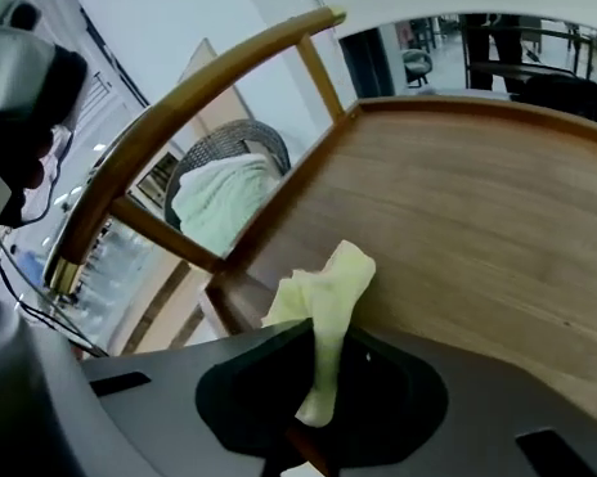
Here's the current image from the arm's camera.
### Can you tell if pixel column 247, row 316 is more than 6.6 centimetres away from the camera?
Yes

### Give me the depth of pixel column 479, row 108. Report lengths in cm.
11.0 centimetres

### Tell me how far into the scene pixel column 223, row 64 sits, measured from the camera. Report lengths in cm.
12.0 centimetres

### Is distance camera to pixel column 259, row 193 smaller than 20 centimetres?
No

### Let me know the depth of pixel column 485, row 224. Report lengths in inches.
3.4 inches

